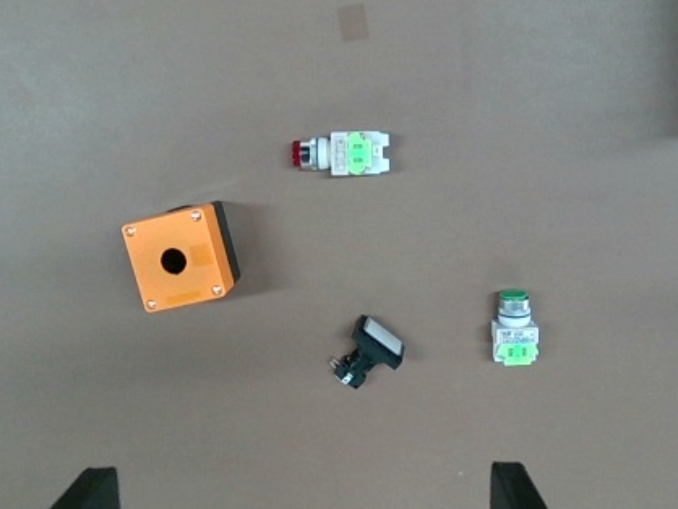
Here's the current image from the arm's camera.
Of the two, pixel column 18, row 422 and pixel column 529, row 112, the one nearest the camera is pixel column 529, row 112.
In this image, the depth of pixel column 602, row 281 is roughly 0.567 m.
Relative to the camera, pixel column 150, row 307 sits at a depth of 0.530 m.
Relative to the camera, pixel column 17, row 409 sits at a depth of 0.623 m.
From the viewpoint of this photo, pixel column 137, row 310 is 0.596 m away.
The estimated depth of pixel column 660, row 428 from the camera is 0.591 m.
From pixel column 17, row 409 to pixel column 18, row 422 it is 0.014 m.
